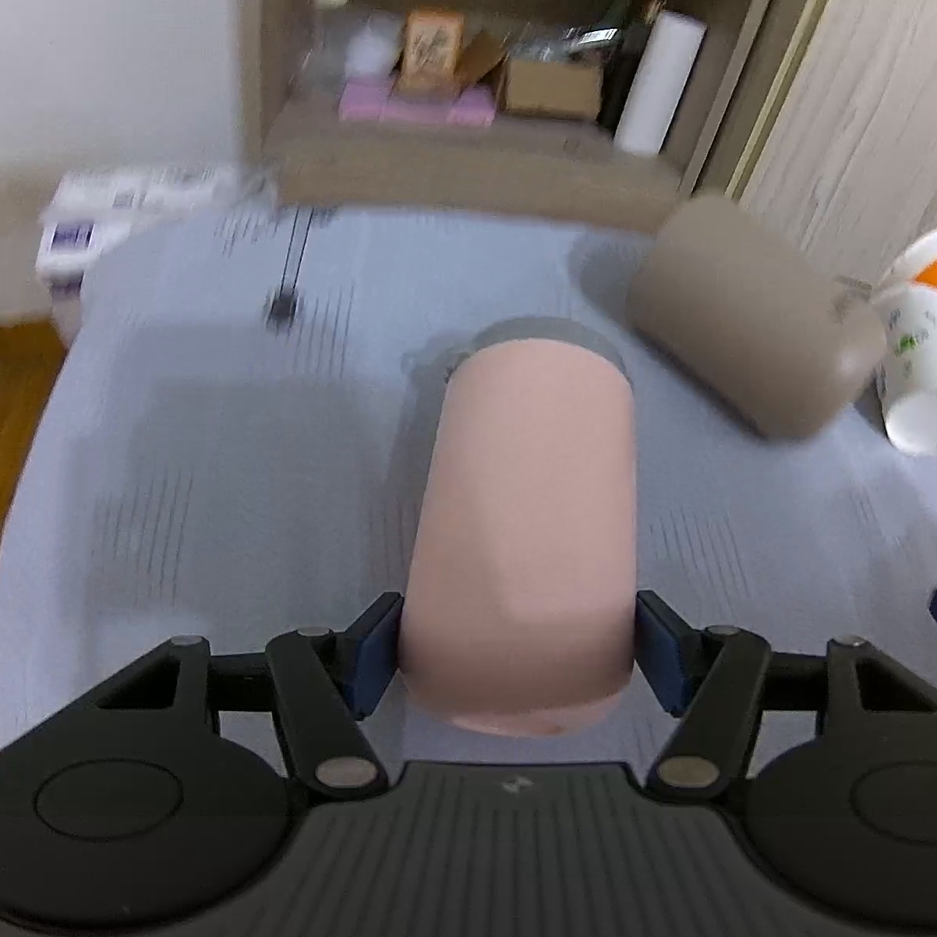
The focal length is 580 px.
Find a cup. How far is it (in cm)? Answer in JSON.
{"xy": [522, 524], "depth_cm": 12.9}
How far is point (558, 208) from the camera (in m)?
0.57
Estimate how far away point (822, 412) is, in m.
0.22
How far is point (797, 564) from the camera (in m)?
0.22
